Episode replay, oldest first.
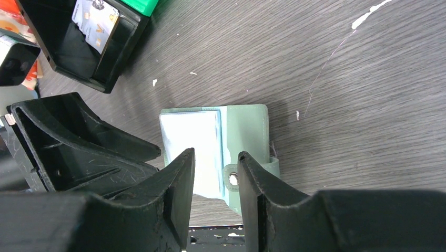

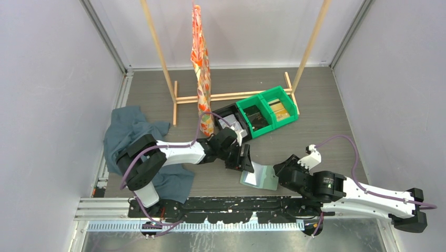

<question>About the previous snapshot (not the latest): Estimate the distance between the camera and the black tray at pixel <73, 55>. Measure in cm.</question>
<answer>30.3</answer>
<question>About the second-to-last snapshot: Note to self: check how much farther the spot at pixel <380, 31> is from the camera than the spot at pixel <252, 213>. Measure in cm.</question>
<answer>8.0</answer>
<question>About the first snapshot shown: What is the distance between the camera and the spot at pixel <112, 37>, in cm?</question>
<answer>25.9</answer>
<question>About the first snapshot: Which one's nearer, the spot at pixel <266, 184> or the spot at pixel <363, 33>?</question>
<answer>spot at pixel <266, 184></answer>
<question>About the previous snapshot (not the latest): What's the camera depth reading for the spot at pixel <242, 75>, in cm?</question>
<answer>22.5</answer>
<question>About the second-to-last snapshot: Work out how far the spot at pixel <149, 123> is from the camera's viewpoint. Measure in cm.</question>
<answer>30.8</answer>
